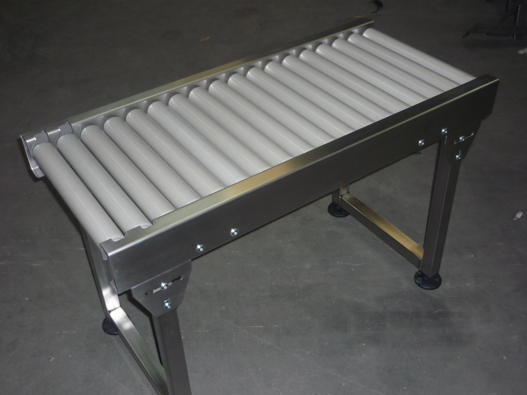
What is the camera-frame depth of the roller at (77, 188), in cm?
114.1
